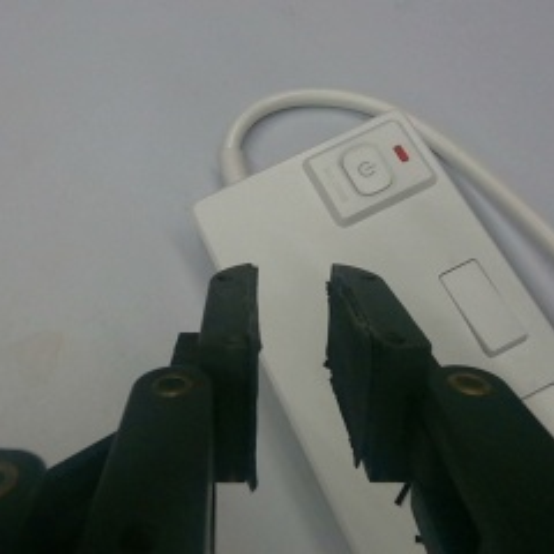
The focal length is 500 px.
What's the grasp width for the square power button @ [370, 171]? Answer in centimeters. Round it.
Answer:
4 cm
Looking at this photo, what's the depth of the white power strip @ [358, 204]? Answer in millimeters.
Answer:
169 mm
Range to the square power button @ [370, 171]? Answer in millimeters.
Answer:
172 mm
